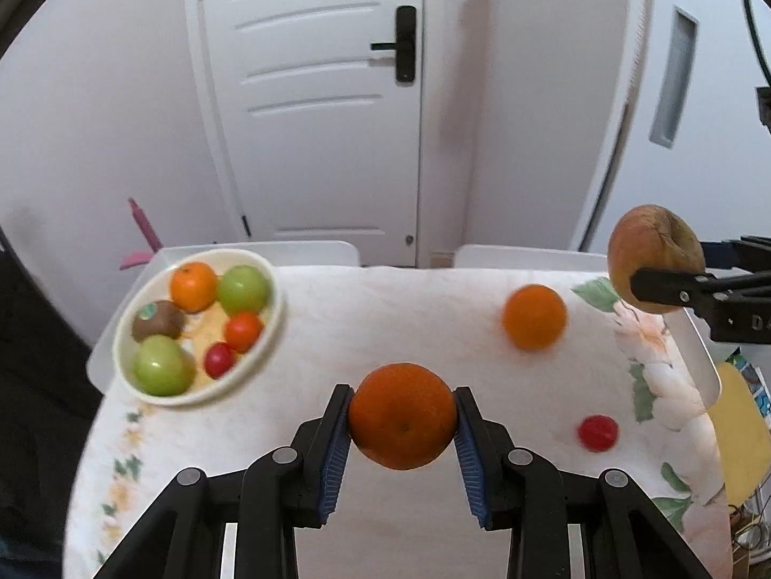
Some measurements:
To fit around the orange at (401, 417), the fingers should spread 3 centimetres.
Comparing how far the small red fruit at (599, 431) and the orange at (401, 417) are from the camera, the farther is the small red fruit.
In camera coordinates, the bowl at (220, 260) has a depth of 33 centimetres.
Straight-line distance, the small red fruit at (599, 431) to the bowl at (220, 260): 41 centimetres.
